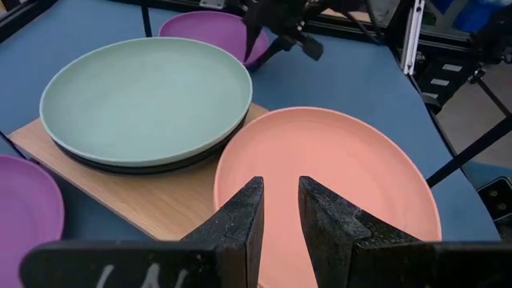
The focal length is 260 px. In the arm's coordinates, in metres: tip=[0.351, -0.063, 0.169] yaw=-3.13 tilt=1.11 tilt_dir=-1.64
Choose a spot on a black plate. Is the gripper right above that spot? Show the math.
Black plate: at (153, 170)
Where the gripper would land: below the picture
Offset right in the picture: about -0.081 m
Offset up in the picture: about 0.065 m
Picture right, in the arm's axes = (cos(yaw), sin(yaw)) = (cos(-3.13), sin(-3.13)) = (-1.000, -0.012)
Picture up, in the arm's axes = (-sin(yaw), cos(yaw)) = (0.012, -1.000)
Move = offset right * picture right + offset up * picture up = -0.081 * (-1.000, -0.012) + 0.065 * (0.012, -1.000) = (0.082, -0.064) m
Goal = tip + move = (0.351, -0.063) + (0.082, -0.064) = (0.433, -0.127) m
Distance to move = sqrt(0.082^2 + (-0.064)^2) = 0.104 m
Lined up (within 0.02 m)? 0.104 >= 0.02, so no
